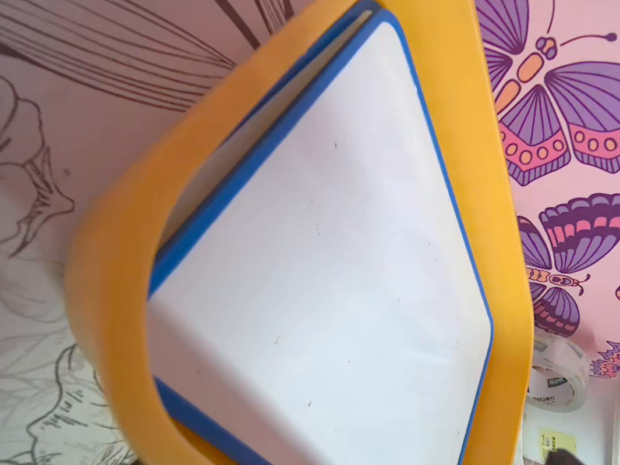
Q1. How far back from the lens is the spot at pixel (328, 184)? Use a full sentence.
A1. Relative to the camera, the spot at pixel (328, 184) sits at a depth of 178 millimetres.

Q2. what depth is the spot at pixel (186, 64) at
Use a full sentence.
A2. Seen from the camera, the spot at pixel (186, 64) lies at a depth of 171 millimetres.

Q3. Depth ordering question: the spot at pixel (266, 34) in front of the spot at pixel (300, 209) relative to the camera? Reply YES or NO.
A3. NO

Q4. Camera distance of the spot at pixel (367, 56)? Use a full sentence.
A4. The camera sees the spot at pixel (367, 56) at a depth of 196 millimetres.

